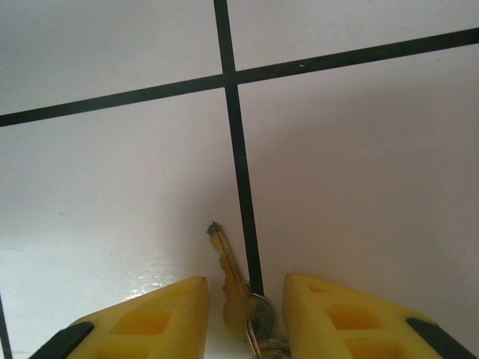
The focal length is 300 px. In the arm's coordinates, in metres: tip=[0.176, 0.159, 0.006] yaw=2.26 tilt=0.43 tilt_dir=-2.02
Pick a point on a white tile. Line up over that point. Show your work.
White tile: at (273, 31)
Where the gripper would land: (245, 291)
Gap right in the image ≈ 0.010 m
Gap up in the image ≈ 0.078 m
Image right, in the arm's axes = (cos(yaw), sin(yaw)) = (cos(2.26), sin(2.26)) = (-0.636, 0.772)
Image up, in the arm's axes = (-sin(yaw), cos(yaw)) = (-0.772, -0.636)
Move = gap right × image right + gap up × image up = 0.010 × (-0.636, 0.772) + 0.078 × (-0.772, -0.636) = (-0.067, -0.042) m
Goal = tip + move = (0.176, 0.159) + (-0.067, -0.042) = (0.109, 0.117) m
Length of the move = √((-0.067)² + (-0.042)²) = 0.079 m
Lined up to begin with (within 0.02 m)? 0.079 ≥ 0.02, so no
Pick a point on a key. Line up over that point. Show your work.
Key: at (243, 306)
Where the gripper would land: (245, 291)
Gap right in the image ≈ -0.001 m
Gap up in the image ≈ -0.004 m
Image right, in the arm's axes = (cos(yaw), sin(yaw)) = (cos(2.26), sin(2.26)) = (-0.636, 0.772)
Image up, in the arm's axes = (-sin(yaw), cos(yaw)) = (-0.772, -0.636)
Move = gap right × image right + gap up × image up = -0.001 × (-0.636, 0.772) + (-0.004) × (-0.772, -0.636) = (0.004, 0.002) m
Goal = tip + move = (0.176, 0.159) + (0.004, 0.002) = (0.180, 0.161) m
Length of the move = √(0.004² + 0.002²) = 0.004 m
Lined up to begin with (within 0.02 m)? 0.004 < 0.02, so yes
